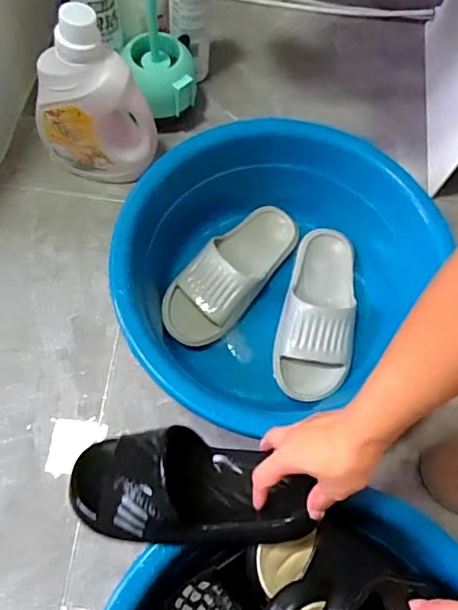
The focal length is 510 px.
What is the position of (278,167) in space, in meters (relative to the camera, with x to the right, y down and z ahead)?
(0.078, -0.219, 0.813)

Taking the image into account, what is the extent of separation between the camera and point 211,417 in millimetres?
594

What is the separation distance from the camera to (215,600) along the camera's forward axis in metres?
0.496

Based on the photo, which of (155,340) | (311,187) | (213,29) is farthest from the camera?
(213,29)

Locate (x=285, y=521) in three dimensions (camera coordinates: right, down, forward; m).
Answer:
(0.054, 0.206, 0.498)

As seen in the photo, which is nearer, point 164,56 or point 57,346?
point 57,346

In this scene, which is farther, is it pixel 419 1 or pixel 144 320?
pixel 419 1

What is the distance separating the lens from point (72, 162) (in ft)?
2.823

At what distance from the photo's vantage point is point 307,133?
0.758 meters

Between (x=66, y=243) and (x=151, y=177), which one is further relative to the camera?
(x=66, y=243)

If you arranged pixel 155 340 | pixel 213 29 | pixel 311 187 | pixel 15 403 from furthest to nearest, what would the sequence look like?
pixel 213 29 > pixel 311 187 > pixel 15 403 > pixel 155 340

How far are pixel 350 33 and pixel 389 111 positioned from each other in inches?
8.42

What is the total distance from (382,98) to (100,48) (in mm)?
586

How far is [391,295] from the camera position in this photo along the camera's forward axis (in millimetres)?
815

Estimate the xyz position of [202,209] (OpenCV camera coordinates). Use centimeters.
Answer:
(-4.2, -15.2, 81.2)

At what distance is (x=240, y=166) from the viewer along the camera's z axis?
0.792 m

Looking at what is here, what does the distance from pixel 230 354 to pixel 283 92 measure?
562 millimetres

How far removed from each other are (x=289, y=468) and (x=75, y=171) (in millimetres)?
651

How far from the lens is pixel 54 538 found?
684 millimetres

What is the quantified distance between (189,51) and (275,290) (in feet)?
1.506

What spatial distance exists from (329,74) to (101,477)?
88.5cm

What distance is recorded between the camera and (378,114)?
3.294ft

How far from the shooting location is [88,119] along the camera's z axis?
764mm
